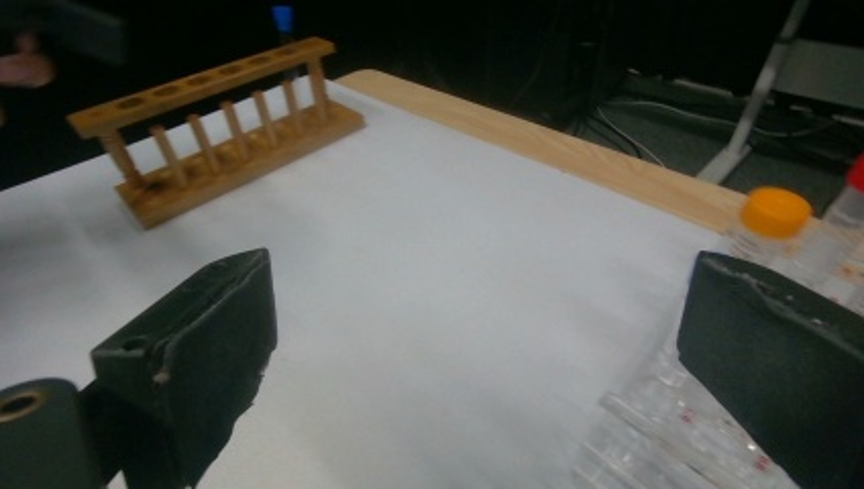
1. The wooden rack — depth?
16 inches
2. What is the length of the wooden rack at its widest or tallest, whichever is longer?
8 inches
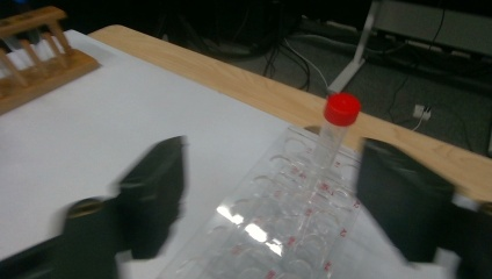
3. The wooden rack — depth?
15 inches
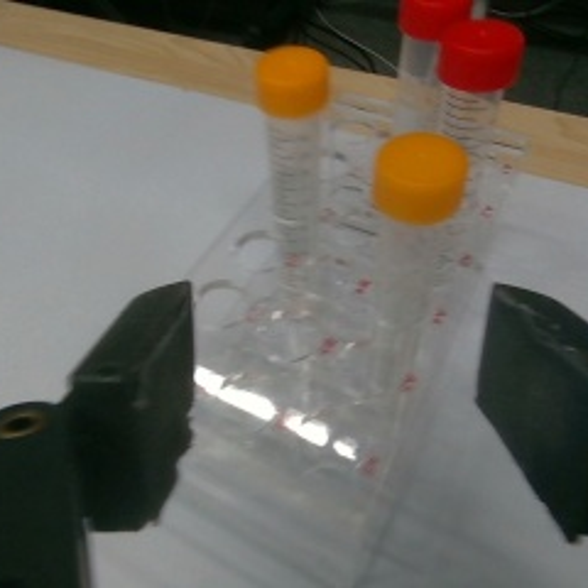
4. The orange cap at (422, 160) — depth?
5 inches
